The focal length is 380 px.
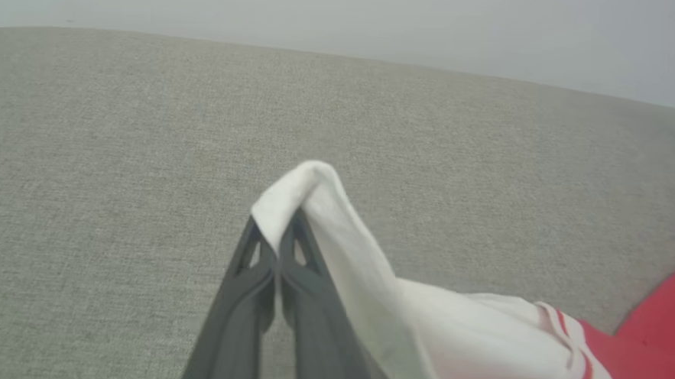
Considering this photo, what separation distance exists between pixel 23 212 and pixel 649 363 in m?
0.325

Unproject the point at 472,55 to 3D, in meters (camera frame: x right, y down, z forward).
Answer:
(0.211, -0.212, 0.612)

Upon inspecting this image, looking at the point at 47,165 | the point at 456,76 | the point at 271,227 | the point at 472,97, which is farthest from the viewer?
the point at 456,76

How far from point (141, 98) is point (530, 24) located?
566mm

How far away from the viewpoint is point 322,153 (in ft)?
0.869

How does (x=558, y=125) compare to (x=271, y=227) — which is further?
(x=558, y=125)

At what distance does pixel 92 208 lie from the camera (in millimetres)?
195

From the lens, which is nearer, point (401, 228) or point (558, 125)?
point (401, 228)

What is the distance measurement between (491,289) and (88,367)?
0.652ft

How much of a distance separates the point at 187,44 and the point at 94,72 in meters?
0.110

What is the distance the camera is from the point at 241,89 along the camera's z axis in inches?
12.39

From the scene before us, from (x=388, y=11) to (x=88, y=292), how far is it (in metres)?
0.532

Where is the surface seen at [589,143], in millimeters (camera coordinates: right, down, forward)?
(219, -41, 347)

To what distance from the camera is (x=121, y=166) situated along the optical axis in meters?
0.222

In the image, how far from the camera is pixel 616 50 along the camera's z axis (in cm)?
62.6

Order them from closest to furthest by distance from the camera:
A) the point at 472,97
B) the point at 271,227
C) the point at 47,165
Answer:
1. the point at 271,227
2. the point at 47,165
3. the point at 472,97

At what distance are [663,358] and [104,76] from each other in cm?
41.0

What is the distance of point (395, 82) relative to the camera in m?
0.379

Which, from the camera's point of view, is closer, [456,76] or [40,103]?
[40,103]

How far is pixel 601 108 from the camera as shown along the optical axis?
41.9cm

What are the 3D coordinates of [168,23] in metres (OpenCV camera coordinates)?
(-0.254, -0.252, 0.537)

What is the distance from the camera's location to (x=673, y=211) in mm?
295

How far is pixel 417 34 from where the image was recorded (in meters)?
0.581
